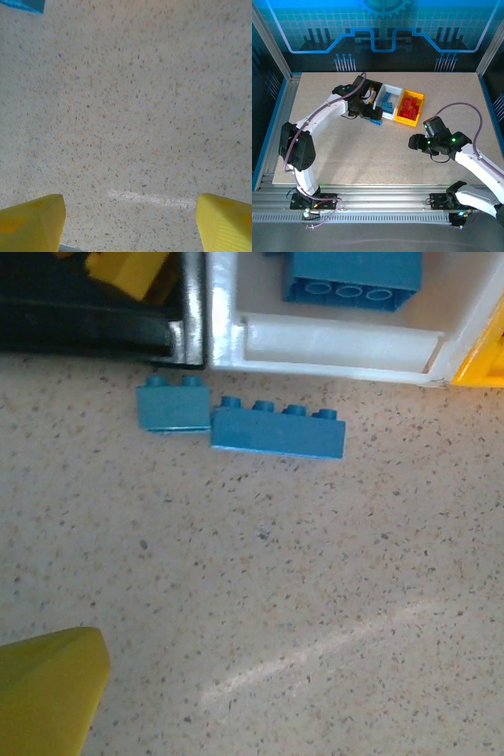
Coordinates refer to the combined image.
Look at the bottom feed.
Which would need a longer box to fit in, the long blue brick near (278,430) or the short blue brick near (174,407)?
1) the long blue brick
2) the short blue brick

1) the long blue brick

width check, the long blue brick near (278,430) vs 0.04 metres: is it wider
1) No
2) Yes

1) No

How broad is the short blue brick near (174,407) in m?

0.021 metres

I need to know which is nearer the camera, the short blue brick near (174,407) or the bench near (408,567).
1) the bench
2) the short blue brick

2) the short blue brick

Please compute the straight-line distance between the bench near (408,567) and the short blue brick near (174,407).
1) 0.255 metres
2) 0.102 metres
3) 0.064 metres
4) 0.161 metres

4) 0.161 metres

